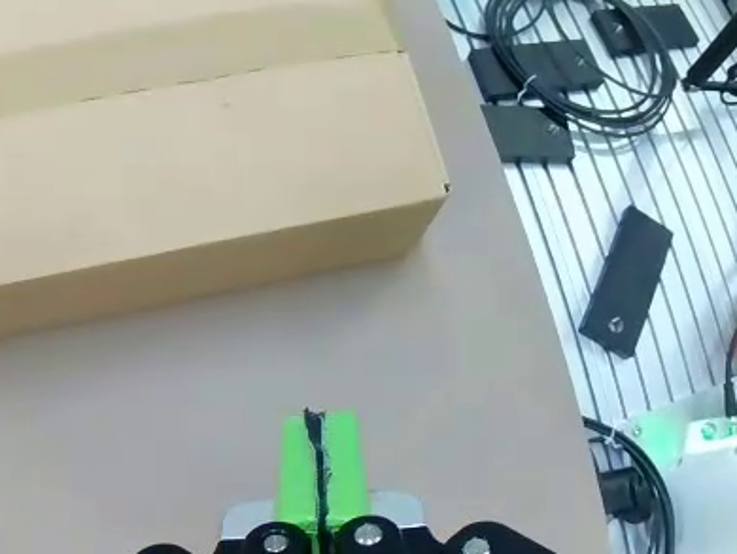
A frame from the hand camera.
Question: Give the range difference of point (609, 471) relative to point (148, 110). Give it in mm. Return JSON.
Answer: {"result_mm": 218}

